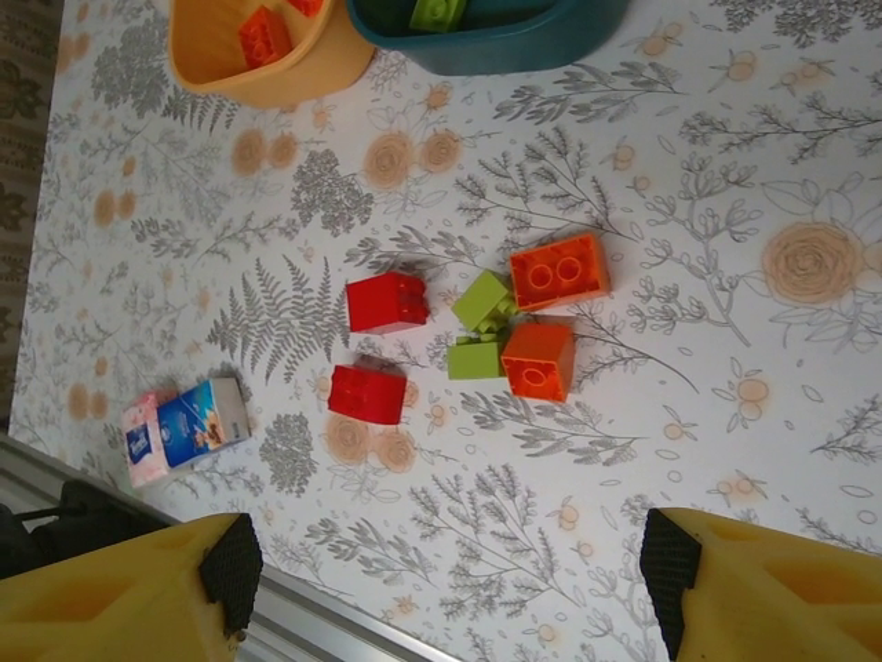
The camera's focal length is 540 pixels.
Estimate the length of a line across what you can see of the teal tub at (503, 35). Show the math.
Actual size ≈ 13.5 cm
Edge pixels: (365, 37), (607, 37)
Size in the image = 607 − 365 = 242 px
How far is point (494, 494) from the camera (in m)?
0.323
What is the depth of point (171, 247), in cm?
49.2
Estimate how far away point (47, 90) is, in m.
0.672
